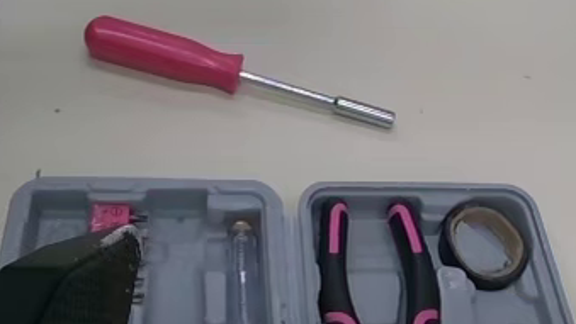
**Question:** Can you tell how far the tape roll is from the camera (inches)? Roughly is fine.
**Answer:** 13

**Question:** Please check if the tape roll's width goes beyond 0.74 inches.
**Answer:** Yep

